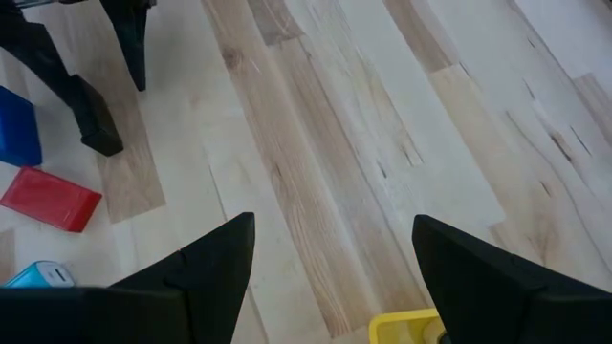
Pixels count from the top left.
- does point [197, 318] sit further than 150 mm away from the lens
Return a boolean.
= false
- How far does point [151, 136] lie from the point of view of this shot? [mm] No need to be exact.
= 275
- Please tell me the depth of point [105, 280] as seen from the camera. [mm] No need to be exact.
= 241
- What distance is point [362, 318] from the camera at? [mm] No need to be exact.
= 237
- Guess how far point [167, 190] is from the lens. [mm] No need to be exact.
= 262
